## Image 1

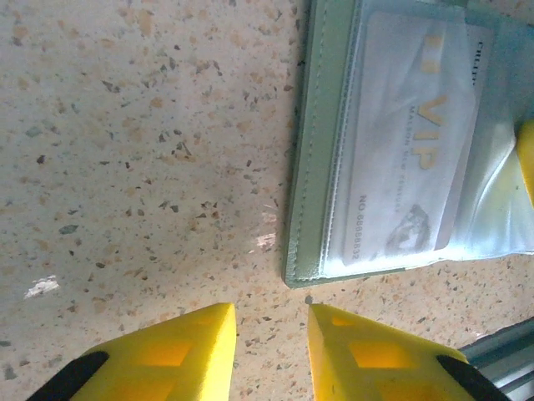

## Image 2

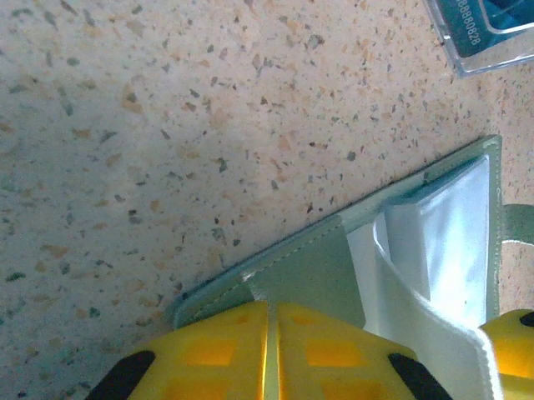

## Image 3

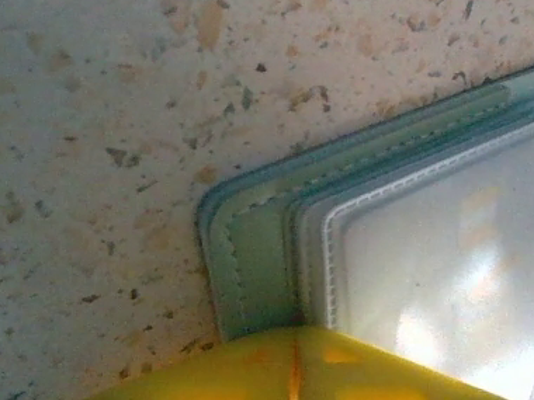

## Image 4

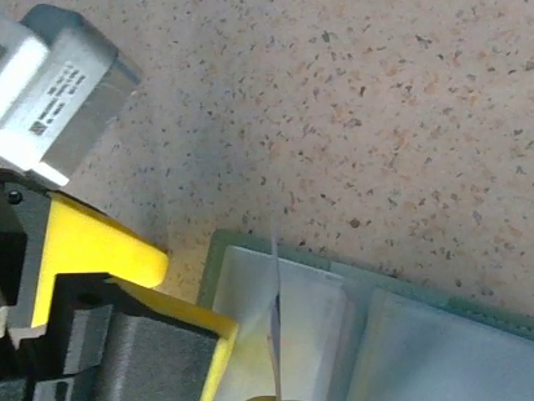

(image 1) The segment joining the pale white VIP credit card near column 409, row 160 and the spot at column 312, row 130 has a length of 0.04 m.
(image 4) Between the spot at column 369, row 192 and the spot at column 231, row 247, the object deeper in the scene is the spot at column 231, row 247.
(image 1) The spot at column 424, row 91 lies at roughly 0.11 m from the camera.
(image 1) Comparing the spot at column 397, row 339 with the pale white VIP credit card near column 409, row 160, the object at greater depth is the pale white VIP credit card near column 409, row 160.
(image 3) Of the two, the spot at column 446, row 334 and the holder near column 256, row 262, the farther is the spot at column 446, row 334.
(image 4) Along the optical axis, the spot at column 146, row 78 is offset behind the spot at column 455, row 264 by 0.11 m.
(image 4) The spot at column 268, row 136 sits 0.21 m from the camera.
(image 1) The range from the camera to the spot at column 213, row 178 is 0.10 m.
